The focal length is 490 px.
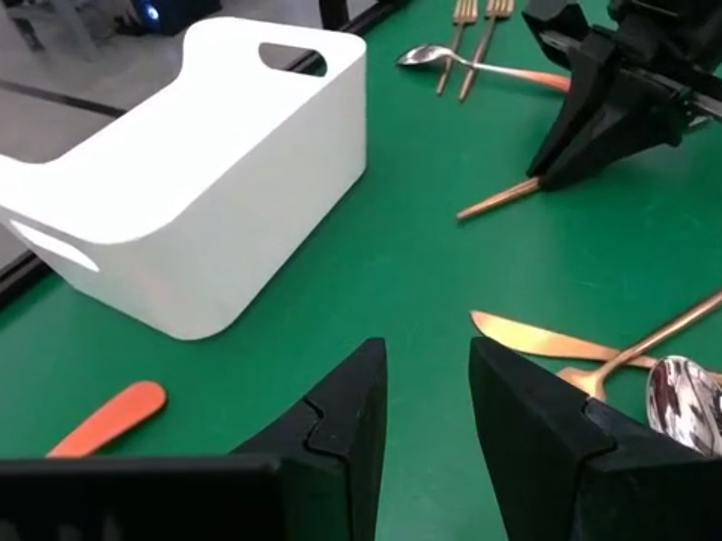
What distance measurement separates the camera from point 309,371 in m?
0.236

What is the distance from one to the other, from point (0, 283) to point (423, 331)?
0.252 metres

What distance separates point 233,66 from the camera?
1.132 feet

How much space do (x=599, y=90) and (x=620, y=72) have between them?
14mm

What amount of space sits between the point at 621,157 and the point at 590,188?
0.98 inches

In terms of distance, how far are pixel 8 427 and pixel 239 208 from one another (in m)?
0.154

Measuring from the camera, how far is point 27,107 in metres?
2.615

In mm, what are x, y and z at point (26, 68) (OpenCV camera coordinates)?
(-1990, -1204, 2984)

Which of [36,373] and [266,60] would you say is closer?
[36,373]

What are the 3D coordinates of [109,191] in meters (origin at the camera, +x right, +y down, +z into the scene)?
(-0.155, -0.049, 0.307)

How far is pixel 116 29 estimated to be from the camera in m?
3.238

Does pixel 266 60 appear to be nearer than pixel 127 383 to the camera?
No

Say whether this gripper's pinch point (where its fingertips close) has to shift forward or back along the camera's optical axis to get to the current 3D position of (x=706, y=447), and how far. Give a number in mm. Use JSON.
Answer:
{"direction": "forward", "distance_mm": 61}

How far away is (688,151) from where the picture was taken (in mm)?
304

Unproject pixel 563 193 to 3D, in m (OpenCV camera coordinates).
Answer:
(0.125, -0.048, 0.296)

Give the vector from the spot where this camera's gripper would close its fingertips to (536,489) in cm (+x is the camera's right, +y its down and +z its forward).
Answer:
(1.1, 1.2, -3.9)

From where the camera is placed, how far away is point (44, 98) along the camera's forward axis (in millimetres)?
2661

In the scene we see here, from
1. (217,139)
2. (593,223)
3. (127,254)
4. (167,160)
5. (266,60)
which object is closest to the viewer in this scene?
(127,254)

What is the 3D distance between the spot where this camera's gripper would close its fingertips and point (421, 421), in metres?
0.112

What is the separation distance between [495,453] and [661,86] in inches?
9.70

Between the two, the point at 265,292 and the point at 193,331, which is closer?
the point at 193,331

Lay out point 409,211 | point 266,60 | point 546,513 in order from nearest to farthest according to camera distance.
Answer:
point 546,513 < point 409,211 < point 266,60

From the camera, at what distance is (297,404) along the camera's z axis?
74 mm

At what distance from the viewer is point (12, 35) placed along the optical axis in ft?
11.141

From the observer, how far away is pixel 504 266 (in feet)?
0.861

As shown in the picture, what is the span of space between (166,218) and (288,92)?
0.179 meters

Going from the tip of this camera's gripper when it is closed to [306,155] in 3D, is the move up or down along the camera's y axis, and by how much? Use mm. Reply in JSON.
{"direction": "up", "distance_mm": 82}
